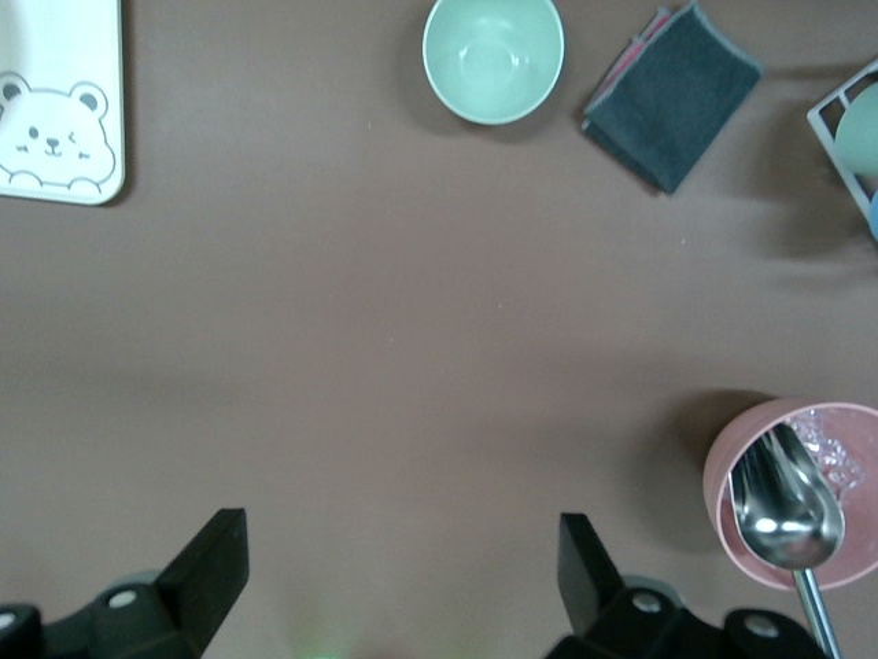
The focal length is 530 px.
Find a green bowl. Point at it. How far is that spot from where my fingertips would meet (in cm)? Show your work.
Where the fingertips would meet: at (407, 525), depth ≈ 16.4 cm
Green bowl: at (491, 51), depth ≈ 48.5 cm
Forward = object depth − fingertip depth = 48.5 − 16.4 = 32.1 cm
Right of the fingertips ≈ 5.6 cm
Down from the fingertips ≈ -31.7 cm
Distance = √(forward² + right² + down²) = √(32.1² + 5.6² + (-31.7)²) = 45.5 cm
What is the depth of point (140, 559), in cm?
60.8
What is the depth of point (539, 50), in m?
0.468
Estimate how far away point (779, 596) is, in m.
0.629
